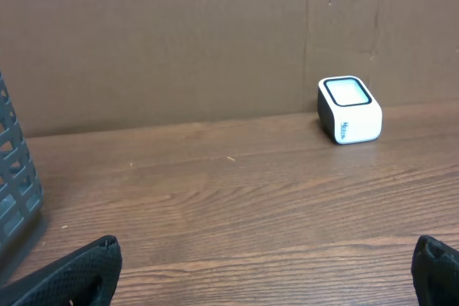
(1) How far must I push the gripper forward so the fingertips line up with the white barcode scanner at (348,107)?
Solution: 39.5 cm more.
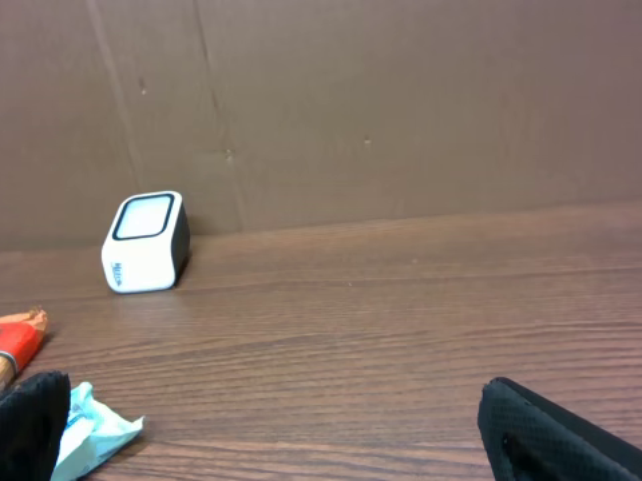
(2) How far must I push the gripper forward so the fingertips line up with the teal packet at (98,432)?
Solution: 14.5 cm more.
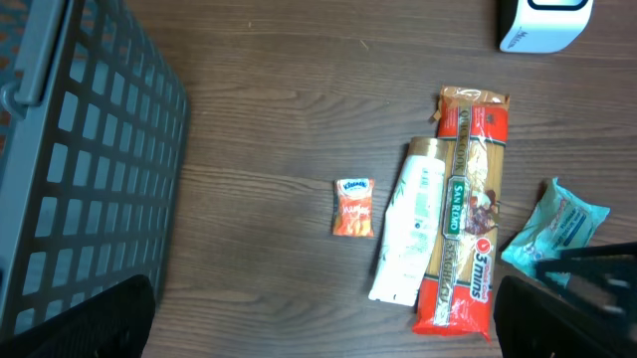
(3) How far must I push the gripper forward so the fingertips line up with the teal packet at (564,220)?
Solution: 26.2 cm more.
